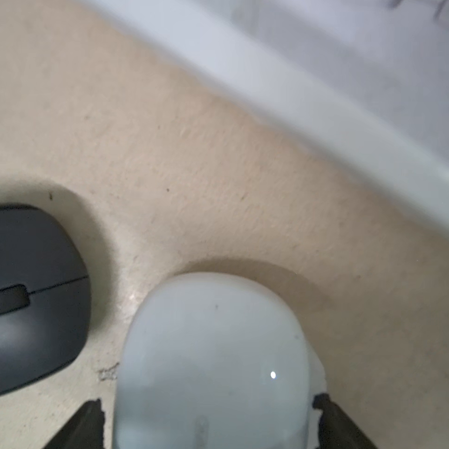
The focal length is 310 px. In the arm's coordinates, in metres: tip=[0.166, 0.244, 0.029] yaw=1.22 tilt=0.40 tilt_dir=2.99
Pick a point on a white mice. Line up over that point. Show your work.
White mice: pixel (200, 411)
Where the gripper would land: (211, 423)
Offset right in the picture: about -0.001 m
Offset up in the picture: about 0.011 m
Picture right, in the arm's axes = (cos(yaw), sin(yaw)) = (cos(1.22), sin(1.22)) = (0.344, 0.939)
Picture up, in the arm's axes = (-sin(yaw), cos(yaw)) = (-0.939, 0.344)
Move = offset right * picture right + offset up * picture up = -0.001 * (0.344, 0.939) + 0.011 * (-0.939, 0.344) = (-0.011, 0.003) m
Target = tip + move = (0.166, 0.244) + (-0.011, 0.003) = (0.155, 0.247) m
Distance to move = sqrt((-0.011)^2 + 0.003^2) = 0.011 m
Already lined up (within 0.02 m)? 0.011 < 0.02, so yes
